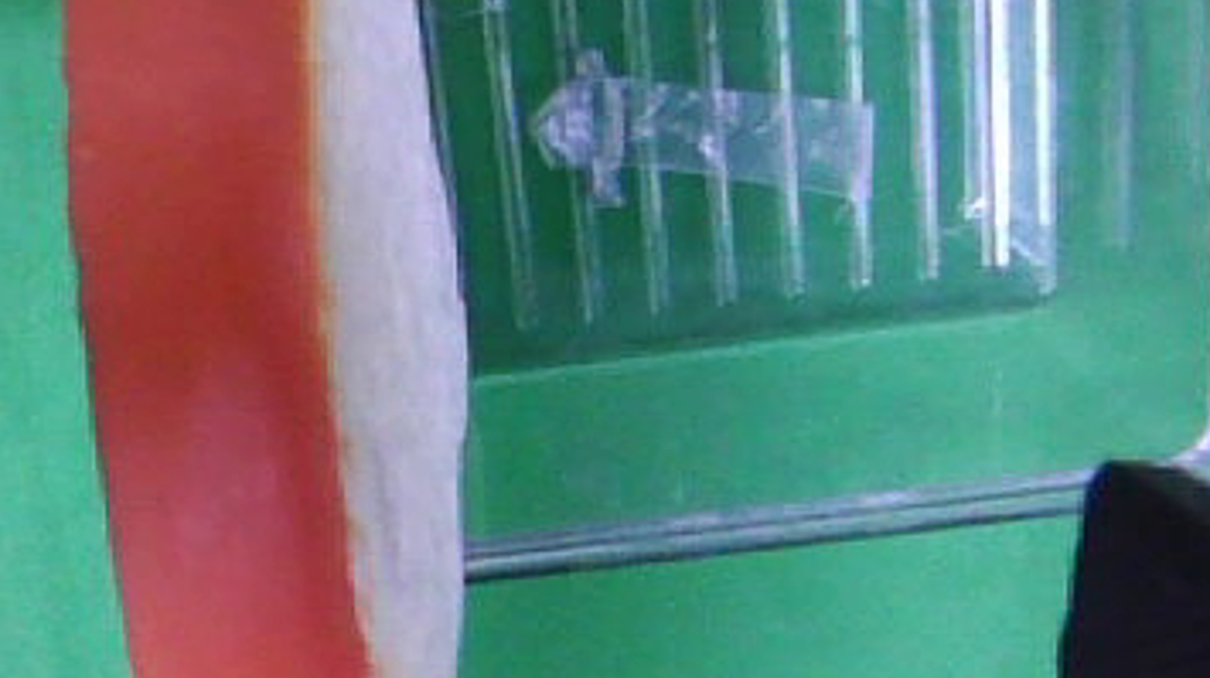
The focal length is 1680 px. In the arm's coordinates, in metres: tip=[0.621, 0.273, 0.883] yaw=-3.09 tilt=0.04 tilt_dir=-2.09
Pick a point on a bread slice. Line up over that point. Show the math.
Bread slice: at (260, 226)
Going straight down, the gripper lands at: (386, 461)
Gap right in the image ≈ -0.010 m
Gap up in the image ≈ 0.022 m
Image right, in the arm's axes = (cos(yaw), sin(yaw)) = (cos(-3.09), sin(-3.09)) = (-0.999, -0.052)
Image up, in the arm's axes = (-sin(yaw), cos(yaw)) = (0.052, -0.999)
Move = gap right × image right + gap up × image up = -0.010 × (-0.999, -0.052) + 0.022 × (0.052, -0.999) = (0.011, -0.021) m
New position = tip + move = (0.621, 0.273) + (0.011, -0.021) = (0.632, 0.252) m
Distance to move = √(0.011² + (-0.021)²) = 0.024 m
Lined up to begin with (within 0.02 m)? 0.024 ≥ 0.02, so no
